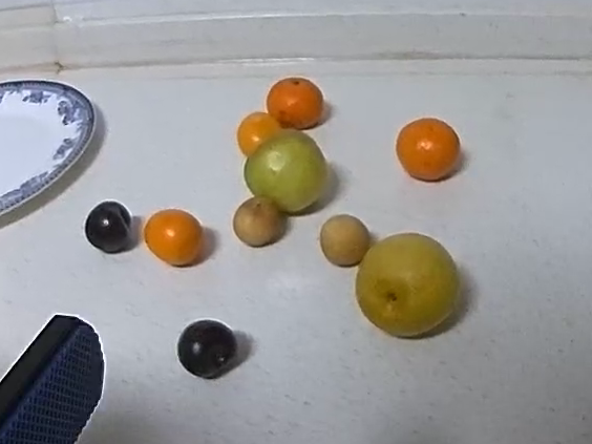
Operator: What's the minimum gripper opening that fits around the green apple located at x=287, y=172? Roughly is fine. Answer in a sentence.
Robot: A gripper closing on the green apple located at x=287, y=172 needs an opening of about 47 millimeters.
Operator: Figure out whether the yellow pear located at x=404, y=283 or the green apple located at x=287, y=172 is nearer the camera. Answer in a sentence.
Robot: Depth-wise, of the green apple located at x=287, y=172 and the yellow pear located at x=404, y=283, the nearer is the yellow pear.
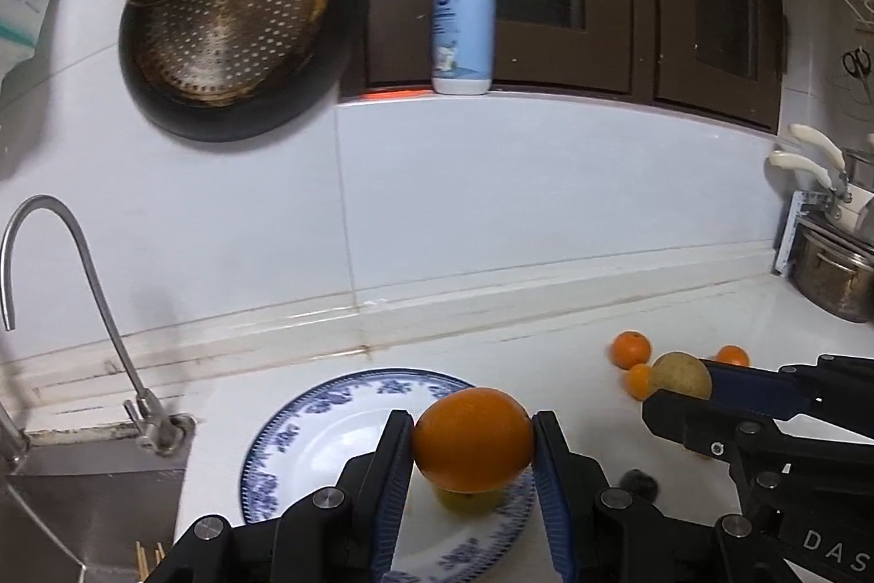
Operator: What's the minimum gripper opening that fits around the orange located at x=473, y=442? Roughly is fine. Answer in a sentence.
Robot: A gripper closing on the orange located at x=473, y=442 needs an opening of about 34 millimeters.
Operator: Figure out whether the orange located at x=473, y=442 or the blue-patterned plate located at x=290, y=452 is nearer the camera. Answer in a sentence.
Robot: Depth-wise, of the blue-patterned plate located at x=290, y=452 and the orange located at x=473, y=442, the nearer is the orange.
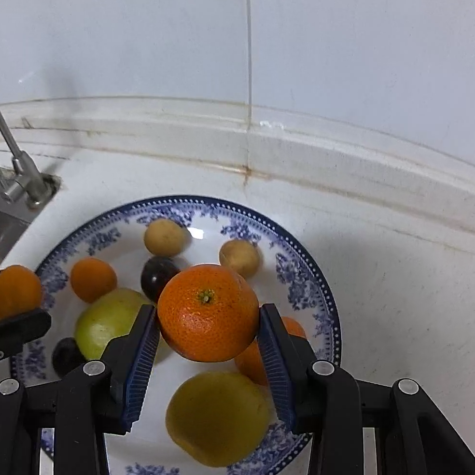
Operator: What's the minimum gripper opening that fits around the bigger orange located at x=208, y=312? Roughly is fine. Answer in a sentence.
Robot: A gripper closing on the bigger orange located at x=208, y=312 needs an opening of about 38 millimeters.
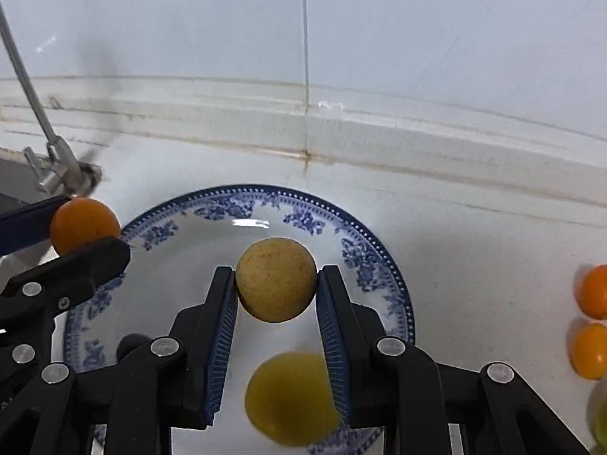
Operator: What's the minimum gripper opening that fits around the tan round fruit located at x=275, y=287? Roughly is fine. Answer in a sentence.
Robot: A gripper closing on the tan round fruit located at x=275, y=287 needs an opening of about 25 millimeters.
